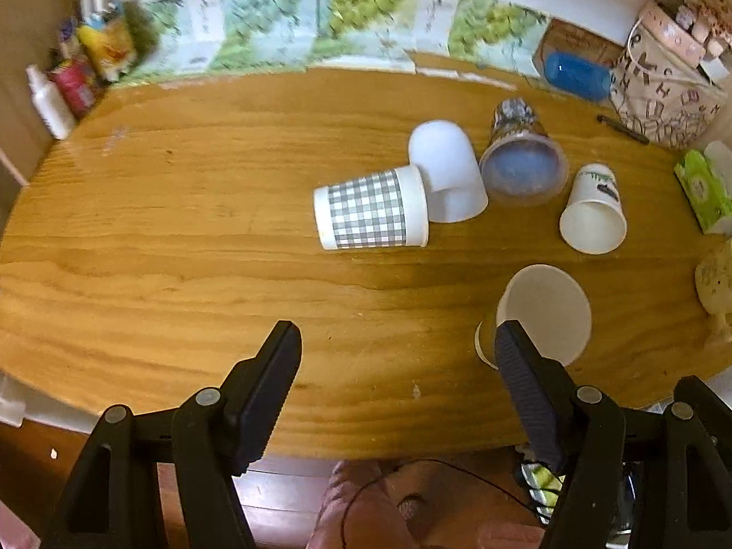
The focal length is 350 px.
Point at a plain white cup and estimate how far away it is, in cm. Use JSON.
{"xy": [447, 171], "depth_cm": 29.2}
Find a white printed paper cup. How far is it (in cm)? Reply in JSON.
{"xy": [593, 211], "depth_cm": 30.1}
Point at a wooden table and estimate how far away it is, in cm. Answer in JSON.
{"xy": [169, 211], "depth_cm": 29.7}
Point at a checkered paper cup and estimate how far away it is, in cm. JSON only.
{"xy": [371, 209], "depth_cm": 25.9}
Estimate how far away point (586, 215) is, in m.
0.308
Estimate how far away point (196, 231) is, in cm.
29.2
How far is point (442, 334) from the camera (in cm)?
27.8
